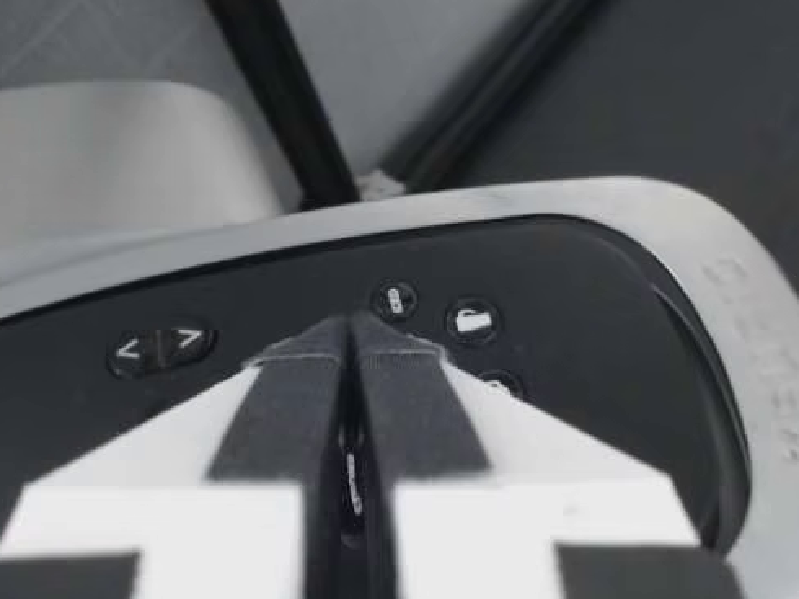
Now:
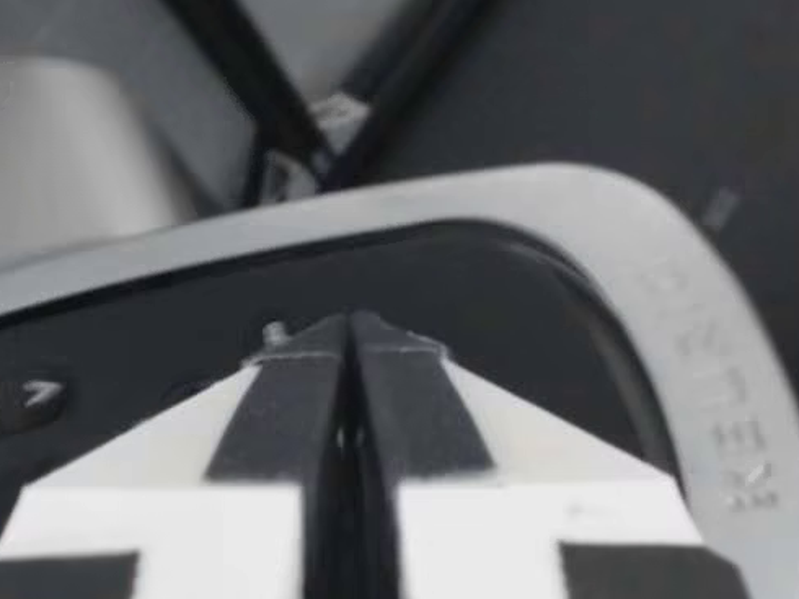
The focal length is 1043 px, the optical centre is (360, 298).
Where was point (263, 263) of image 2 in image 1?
[381, 242]
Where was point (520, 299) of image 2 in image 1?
[605, 281]
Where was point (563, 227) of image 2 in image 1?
[639, 226]
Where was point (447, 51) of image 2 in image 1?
[478, 139]
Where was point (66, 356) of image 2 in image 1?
[207, 310]
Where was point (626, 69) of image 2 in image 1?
[642, 165]
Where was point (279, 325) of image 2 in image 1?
[396, 292]
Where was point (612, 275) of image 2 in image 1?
[682, 266]
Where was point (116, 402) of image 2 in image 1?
[252, 349]
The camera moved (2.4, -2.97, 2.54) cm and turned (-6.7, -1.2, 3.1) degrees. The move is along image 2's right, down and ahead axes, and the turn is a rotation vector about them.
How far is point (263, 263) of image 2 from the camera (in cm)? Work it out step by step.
In image 1: (381, 242)
Lens distortion: small
Without the rotation = (381, 242) rotated by (6.7, 1.2, -3.1) degrees = (397, 117)
Shift in y = 117 - 263 = -146 px
Pixels from centre = 117 - 298 = -181 px
Depth = (focal length * move down - pixels from centre * move ahead) / shift = (1043 * (-2.97) - (-181) * 2.54) / (-146) = (-3097.71 - (-459.74)) / (-146) = -2637.97 / (-146) = 18.1 cm
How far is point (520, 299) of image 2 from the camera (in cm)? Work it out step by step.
In image 1: (605, 281)
Lens distortion: small
Without the rotation = (605, 281) rotated by (6.7, 1.2, -3.1) degrees = (626, 144)
Shift in y = 144 - 299 = -155 px
Pixels from centre = 144 - 298 = -154 px
Depth = (focal length * move down - pixels from centre * move ahead) / shift = (1043 * (-2.97) - (-154) * 2.54) / (-155) = (-3097.71 - (-391.16)) / (-155) = -2706.55 / (-155) = 17.5 cm
